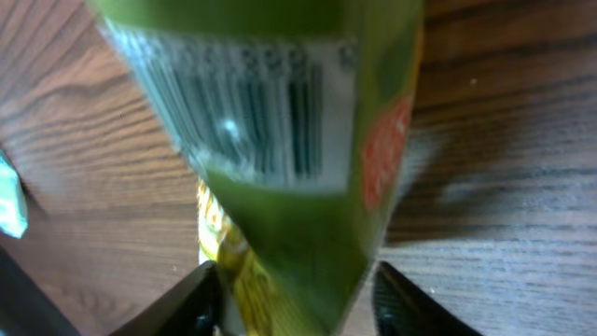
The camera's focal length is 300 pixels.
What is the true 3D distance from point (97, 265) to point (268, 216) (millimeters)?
Roughly 233 mm.

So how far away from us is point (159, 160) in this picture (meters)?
About 0.14 m from the camera.

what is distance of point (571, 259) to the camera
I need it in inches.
It's 3 in away.

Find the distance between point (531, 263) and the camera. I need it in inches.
Point (531, 263) sits about 3 in away.

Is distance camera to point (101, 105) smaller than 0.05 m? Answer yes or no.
no

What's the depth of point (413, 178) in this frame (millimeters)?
Roughly 90 mm from the viewpoint.

